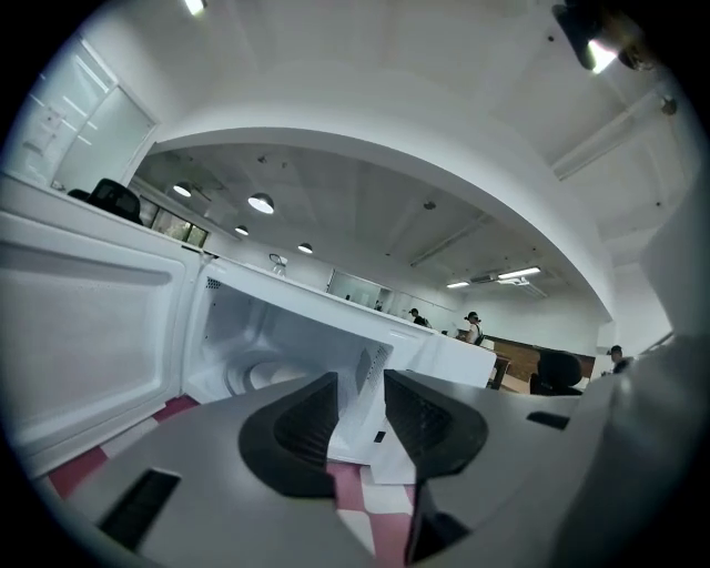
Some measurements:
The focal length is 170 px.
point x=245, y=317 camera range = 36.1 centimetres
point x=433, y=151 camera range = 101.4 centimetres
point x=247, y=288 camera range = 19.2 centimetres
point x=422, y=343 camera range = 20.5 centimetres
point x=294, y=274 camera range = 497.2 centimetres
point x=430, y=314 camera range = 510.8 centimetres
